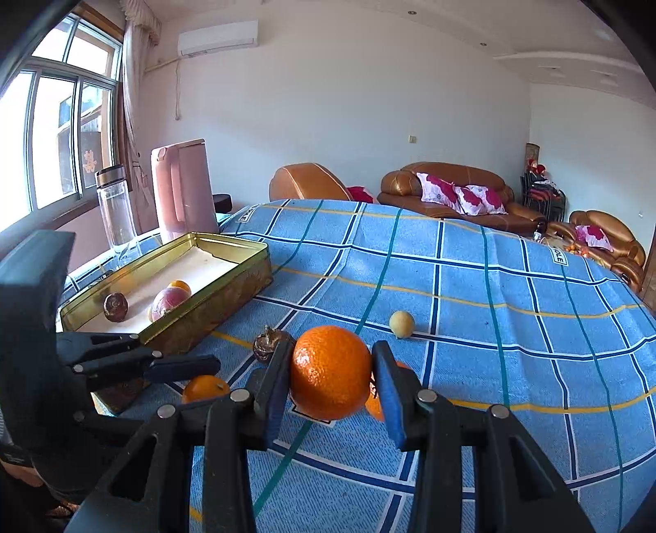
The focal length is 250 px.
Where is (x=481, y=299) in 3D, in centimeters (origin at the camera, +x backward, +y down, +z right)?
(-29.1, 2.3, 20.0)

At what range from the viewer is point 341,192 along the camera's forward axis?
1297mm

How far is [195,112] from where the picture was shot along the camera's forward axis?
5.741ft

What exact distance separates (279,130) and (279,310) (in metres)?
2.40

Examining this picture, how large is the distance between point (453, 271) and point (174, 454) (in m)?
0.37

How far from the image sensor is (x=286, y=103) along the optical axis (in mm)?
1976

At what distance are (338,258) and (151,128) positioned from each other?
8.608ft

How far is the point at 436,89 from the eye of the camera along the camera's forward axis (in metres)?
2.17

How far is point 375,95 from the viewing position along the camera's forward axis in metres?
2.11

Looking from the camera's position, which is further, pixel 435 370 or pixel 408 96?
pixel 408 96

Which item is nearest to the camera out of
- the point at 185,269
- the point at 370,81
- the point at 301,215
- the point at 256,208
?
the point at 185,269

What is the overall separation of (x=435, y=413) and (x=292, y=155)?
258.9cm

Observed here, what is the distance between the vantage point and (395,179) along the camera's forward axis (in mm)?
2408

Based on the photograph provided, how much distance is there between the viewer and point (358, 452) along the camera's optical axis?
0.468 feet

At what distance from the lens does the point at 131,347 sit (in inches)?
5.29

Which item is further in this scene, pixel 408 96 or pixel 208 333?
pixel 408 96

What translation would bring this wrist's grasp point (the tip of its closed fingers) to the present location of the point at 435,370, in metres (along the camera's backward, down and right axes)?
(-0.075, 0.043, 0.093)

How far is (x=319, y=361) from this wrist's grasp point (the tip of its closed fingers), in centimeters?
3.0

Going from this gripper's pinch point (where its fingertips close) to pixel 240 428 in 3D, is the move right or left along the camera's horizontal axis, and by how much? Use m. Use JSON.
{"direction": "left", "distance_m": 0.029}

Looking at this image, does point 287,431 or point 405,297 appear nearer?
point 287,431

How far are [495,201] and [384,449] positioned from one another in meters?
3.06

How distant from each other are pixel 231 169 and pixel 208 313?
239.1 cm

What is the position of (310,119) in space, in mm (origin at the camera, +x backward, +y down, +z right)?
(-2122, -1609, -202)

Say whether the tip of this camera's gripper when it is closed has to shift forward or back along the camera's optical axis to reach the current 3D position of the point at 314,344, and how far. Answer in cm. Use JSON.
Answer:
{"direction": "back", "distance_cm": 2.4}

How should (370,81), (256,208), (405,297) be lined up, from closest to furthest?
(405,297) < (256,208) < (370,81)

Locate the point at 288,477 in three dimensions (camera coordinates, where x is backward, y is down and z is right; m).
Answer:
(-0.126, 0.127, -0.028)

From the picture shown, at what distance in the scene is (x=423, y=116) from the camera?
7.622ft
